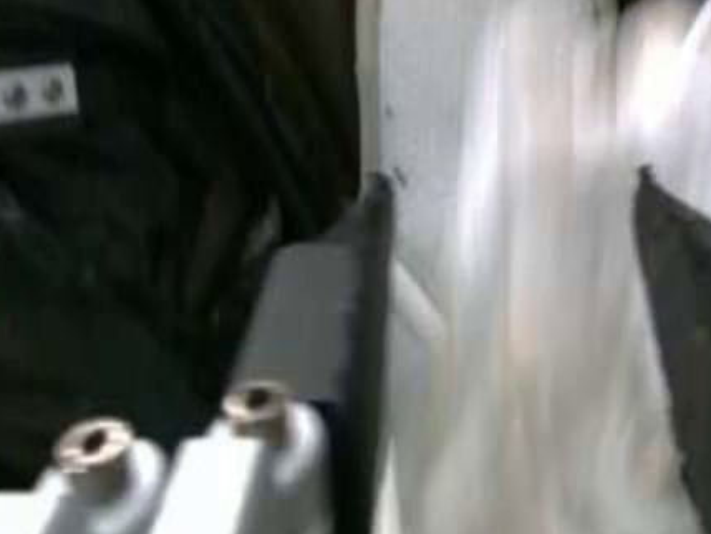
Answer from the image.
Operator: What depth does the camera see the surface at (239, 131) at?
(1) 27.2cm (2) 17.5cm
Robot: 1
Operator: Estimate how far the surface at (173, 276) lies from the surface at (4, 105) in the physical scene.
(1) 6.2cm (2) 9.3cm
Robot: 1
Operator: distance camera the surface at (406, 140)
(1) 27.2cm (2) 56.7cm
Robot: 1
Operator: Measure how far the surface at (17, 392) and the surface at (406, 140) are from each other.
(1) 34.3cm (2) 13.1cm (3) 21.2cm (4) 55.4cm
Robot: 2
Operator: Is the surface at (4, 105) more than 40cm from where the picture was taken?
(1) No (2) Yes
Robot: 1
